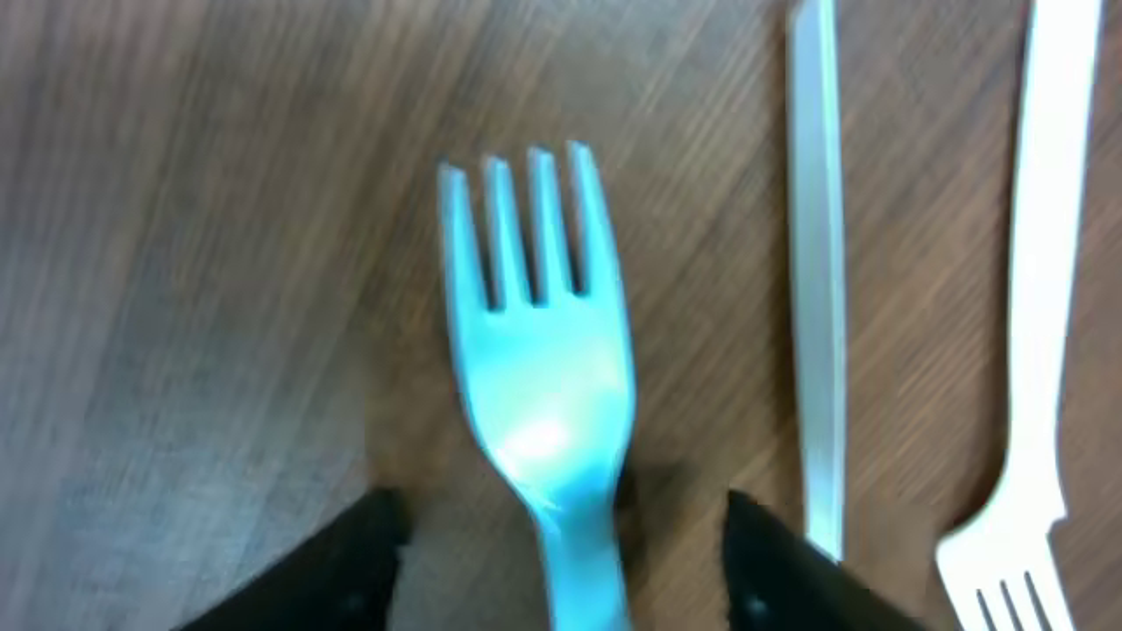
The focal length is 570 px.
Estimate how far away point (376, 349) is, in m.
0.085
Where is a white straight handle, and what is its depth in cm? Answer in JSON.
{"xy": [816, 263], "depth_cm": 9.4}
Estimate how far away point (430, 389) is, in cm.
8.9
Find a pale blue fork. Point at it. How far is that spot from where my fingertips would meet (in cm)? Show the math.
Where the fingertips would meet: pixel (558, 518), depth ≈ 9.5 cm
Pale blue fork: pixel (533, 379), depth ≈ 8.5 cm
Ahead = object depth − fingertip depth = 8.5 − 9.5 = -1.0 cm
Right of the fingertips ≈ -0.4 cm
Down from the fingertips ≈ -2.5 cm
Straight-line distance = √(ahead² + right² + down²) = √((-1.0)² + (-0.4)² + (-2.5)²) = 2.7 cm
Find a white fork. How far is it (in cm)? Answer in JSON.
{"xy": [1035, 351], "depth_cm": 11.2}
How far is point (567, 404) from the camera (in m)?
0.087
